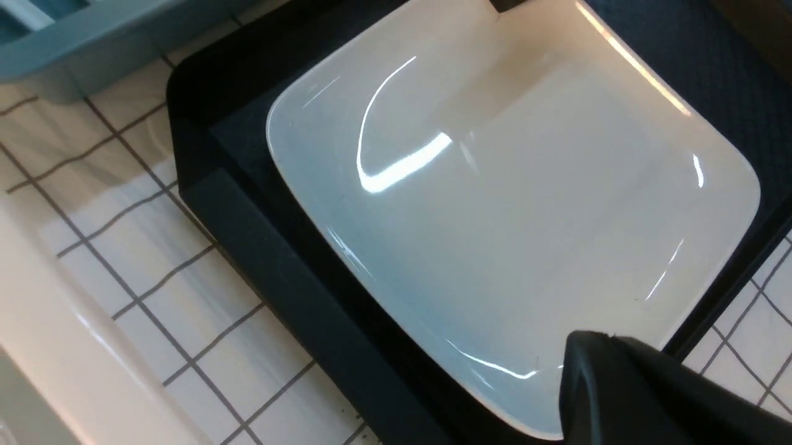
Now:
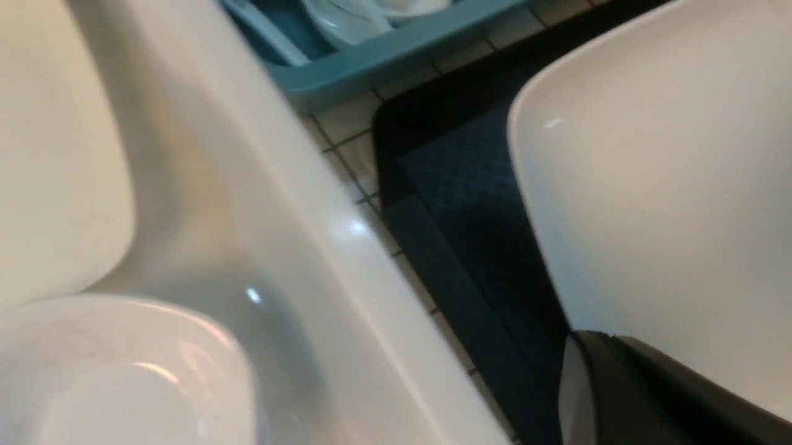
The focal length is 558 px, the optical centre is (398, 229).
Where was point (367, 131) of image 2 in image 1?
[161, 106]
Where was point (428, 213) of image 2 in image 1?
[241, 194]
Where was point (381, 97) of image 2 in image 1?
[171, 63]
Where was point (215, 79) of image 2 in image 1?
out of view
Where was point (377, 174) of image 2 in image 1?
[174, 159]
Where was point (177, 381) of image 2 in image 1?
out of view
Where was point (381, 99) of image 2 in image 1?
[171, 65]
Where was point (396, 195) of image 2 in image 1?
[200, 179]
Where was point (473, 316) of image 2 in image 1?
[307, 303]
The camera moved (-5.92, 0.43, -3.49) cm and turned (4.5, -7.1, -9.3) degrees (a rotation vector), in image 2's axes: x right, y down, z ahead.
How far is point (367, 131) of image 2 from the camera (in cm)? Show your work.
In image 1: (161, 106)
Lens distortion: small
With the camera's turn undone = (161, 106) rotated by (-4.5, 7.1, 9.3) degrees = (260, 126)
Parallax in x = 260 - 367 = -107 px
Pixels from centre = 260 - 398 = -138 px
Depth = (focal length * move right - pixels from centre * move ahead) / parallax = (558 * (-5.92) - (-138) * (-3.49)) / (-107) = (-3303.36 - 481.62) / (-107) = -3784.98 / (-107) = 35.4 cm
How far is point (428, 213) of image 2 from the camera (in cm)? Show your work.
In image 1: (241, 194)
Lens distortion: small
With the camera's turn undone = (241, 194) rotated by (-4.5, 7.1, 9.3) degrees = (318, 219)
Parallax in x = 318 - 428 = -110 px
Pixels from centre = 318 - 398 = -80 px
Depth = (focal length * move right - pixels from centre * move ahead) / parallax = (558 * (-5.92) - (-80) * (-3.49)) / (-110) = (-3303.36 - 279.2) / (-110) = -3582.56 / (-110) = 32.6 cm
